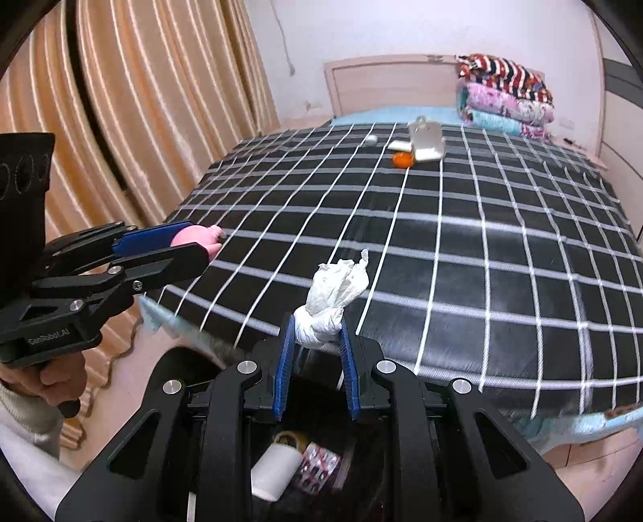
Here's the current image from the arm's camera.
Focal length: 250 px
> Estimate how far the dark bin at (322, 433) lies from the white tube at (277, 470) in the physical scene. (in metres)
0.103 m
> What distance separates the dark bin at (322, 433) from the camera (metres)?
0.333 m
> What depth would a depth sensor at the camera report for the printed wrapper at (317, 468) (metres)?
0.294 m
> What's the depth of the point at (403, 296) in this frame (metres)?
0.184 m
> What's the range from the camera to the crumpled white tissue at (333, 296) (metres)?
0.119 m
